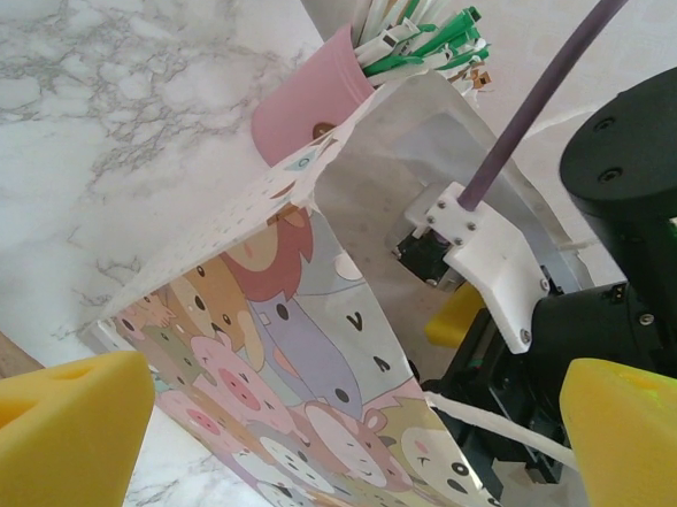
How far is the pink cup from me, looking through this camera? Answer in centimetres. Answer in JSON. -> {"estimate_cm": 40.0}
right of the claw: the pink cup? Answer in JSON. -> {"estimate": false}
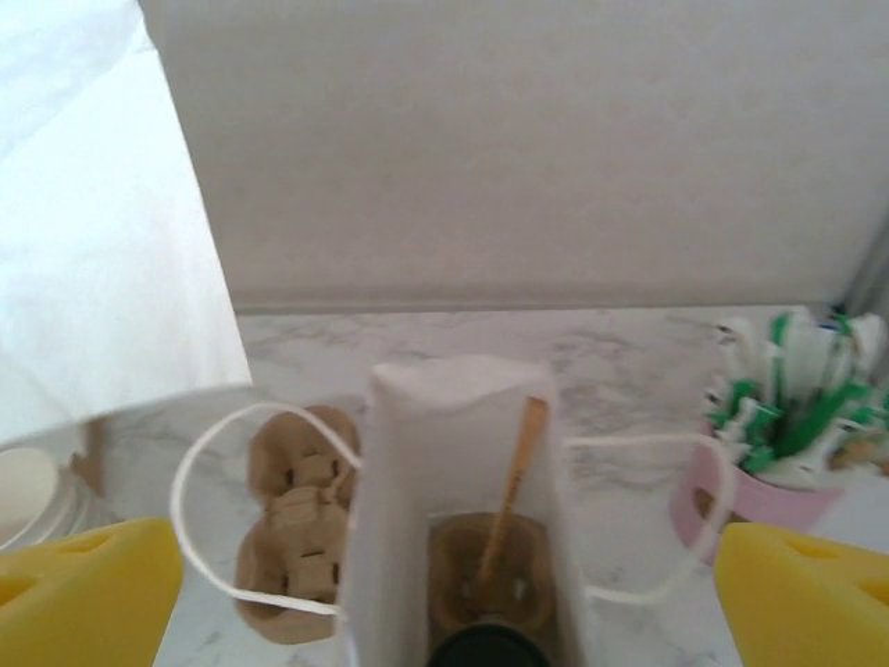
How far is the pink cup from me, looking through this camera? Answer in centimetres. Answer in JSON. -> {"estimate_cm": 39.1}
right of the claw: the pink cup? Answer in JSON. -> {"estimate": true}
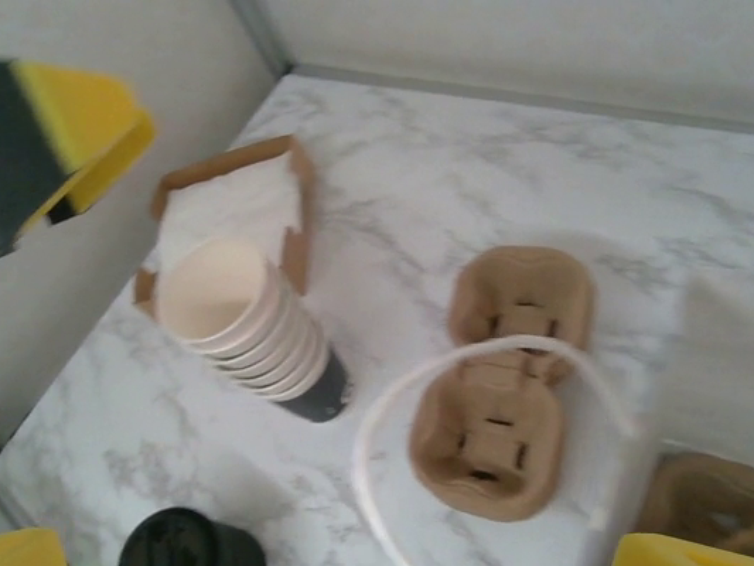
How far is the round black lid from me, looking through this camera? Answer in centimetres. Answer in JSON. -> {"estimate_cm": 42.9}
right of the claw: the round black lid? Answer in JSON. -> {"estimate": false}
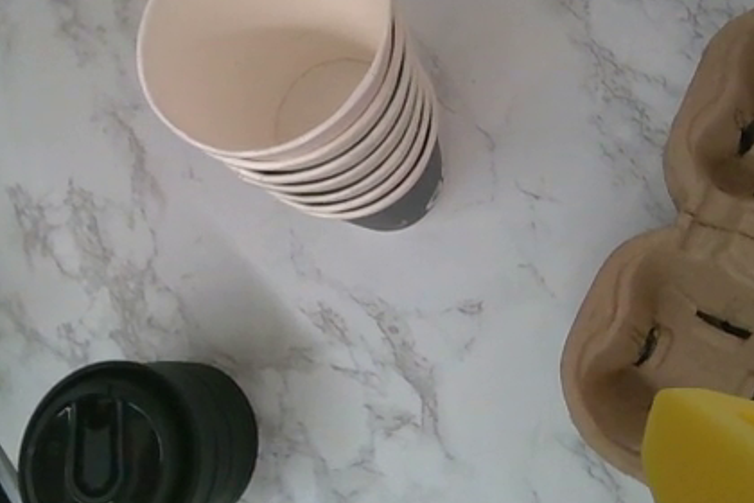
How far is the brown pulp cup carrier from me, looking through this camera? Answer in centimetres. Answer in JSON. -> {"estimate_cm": 29.1}
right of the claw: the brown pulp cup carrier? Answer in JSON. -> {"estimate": true}
